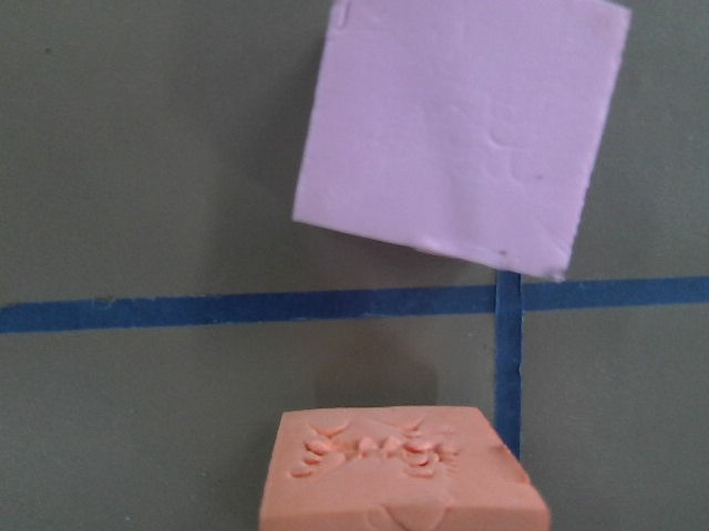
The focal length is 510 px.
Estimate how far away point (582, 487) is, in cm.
18.9
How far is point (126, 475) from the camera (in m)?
0.172
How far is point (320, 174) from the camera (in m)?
0.107
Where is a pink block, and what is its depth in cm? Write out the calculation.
Location: (461, 110)
Opposite edges: (318, 82), (599, 145)
Span in pixels = √((599 - 318)² + (145 - 82)²) = 288 px
Physical span ≈ 6.2 cm
Depth = focal length × physical span / span in pixels = 510 × 6.2 / 288 = 11.0 cm
